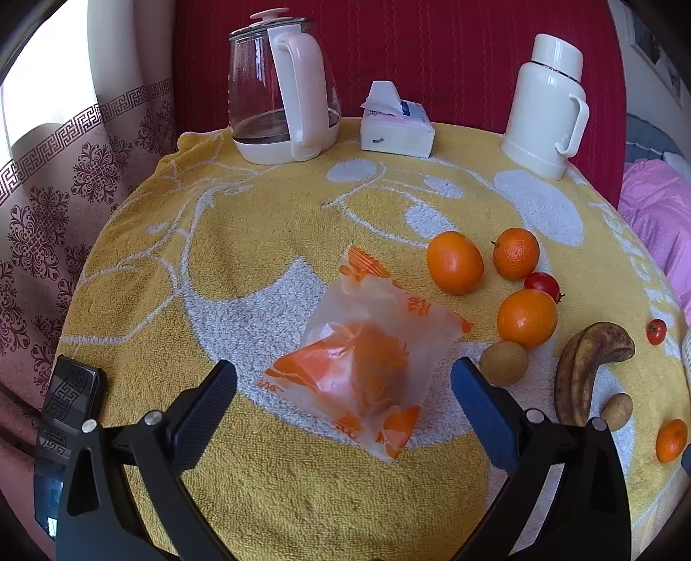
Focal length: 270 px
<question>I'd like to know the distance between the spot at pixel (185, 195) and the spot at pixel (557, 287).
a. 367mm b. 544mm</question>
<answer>a</answer>
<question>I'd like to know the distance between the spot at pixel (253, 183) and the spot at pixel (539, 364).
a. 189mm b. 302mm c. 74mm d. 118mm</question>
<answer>b</answer>
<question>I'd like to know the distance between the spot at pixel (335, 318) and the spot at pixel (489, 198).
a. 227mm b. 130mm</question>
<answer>a</answer>
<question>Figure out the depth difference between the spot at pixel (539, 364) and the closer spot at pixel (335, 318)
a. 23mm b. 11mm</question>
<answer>a</answer>
